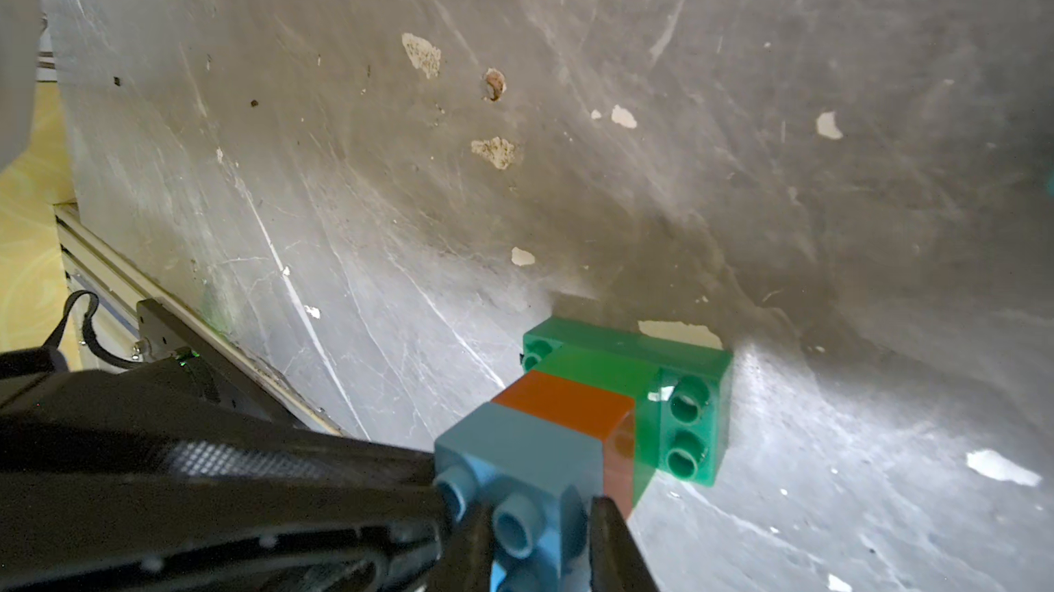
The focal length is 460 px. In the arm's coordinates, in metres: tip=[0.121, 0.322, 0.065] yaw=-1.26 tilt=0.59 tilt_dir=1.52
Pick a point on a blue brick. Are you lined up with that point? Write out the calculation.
Blue brick: at (513, 461)
Going straight down, the gripper lands at: (533, 523)
Error right in the image ≈ -0.003 m
Error up in the image ≈ 0.015 m
Image right, in the arm's axes = (cos(yaw), sin(yaw)) = (cos(-1.26), sin(-1.26)) = (0.306, -0.952)
Image up, in the arm's axes = (-sin(yaw), cos(yaw)) = (0.952, 0.306)
Move = error right * image right + error up * image up = -0.003 * (0.306, -0.952) + 0.015 * (0.952, 0.306) = (0.013, 0.007) m
Goal = tip + move = (0.121, 0.322) + (0.013, 0.007) = (0.134, 0.329) m
Length of the move = sqrt(0.013^2 + 0.007^2) = 0.015 m
Lined up (within 0.02 m)? 0.015 < 0.02, so yes
